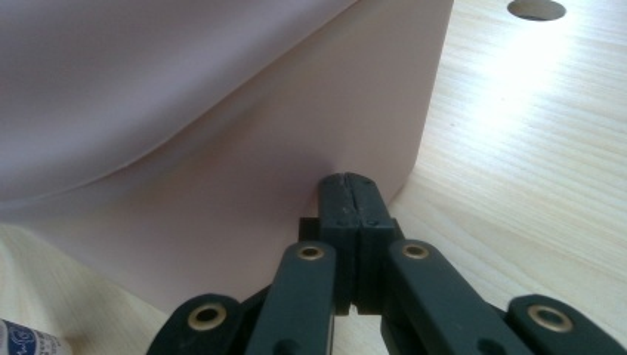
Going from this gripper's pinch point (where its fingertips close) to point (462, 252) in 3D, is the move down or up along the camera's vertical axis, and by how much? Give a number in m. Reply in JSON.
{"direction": "down", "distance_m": 0.030}

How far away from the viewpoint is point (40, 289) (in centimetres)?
17.6

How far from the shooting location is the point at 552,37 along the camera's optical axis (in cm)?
27.6

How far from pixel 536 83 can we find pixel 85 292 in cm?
32.8

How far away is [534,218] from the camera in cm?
17.2

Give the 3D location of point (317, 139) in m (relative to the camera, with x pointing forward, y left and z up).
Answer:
(0.089, -0.001, 0.011)

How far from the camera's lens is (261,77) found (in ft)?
0.220

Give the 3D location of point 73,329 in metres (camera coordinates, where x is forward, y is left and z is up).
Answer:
(0.160, 0.120, -0.076)

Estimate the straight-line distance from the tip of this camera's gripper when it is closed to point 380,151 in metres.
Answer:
0.041

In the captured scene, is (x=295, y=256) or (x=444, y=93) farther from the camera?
(x=444, y=93)

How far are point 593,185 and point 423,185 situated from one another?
9.4 cm

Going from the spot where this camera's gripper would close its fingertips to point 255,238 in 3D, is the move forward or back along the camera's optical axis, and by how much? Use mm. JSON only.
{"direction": "back", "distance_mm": 21}

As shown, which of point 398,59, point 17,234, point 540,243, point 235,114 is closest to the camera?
point 235,114

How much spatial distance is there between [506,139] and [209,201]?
8.05 inches

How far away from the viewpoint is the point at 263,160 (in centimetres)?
7.8

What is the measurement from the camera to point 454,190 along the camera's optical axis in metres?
0.188

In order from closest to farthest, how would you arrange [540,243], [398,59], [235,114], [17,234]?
[235,114] → [398,59] → [540,243] → [17,234]

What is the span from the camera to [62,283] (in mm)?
177

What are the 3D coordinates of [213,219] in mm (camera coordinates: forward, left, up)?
(77, 24, -10)

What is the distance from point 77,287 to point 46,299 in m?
0.016

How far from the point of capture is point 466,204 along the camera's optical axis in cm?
18.1

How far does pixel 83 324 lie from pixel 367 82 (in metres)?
0.180

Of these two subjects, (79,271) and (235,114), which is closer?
(235,114)

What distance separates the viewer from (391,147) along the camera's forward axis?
151 millimetres

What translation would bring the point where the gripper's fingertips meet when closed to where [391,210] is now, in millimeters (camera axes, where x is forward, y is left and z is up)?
(72, -36, -10)

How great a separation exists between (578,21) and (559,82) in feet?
0.332

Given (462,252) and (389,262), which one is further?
(462,252)
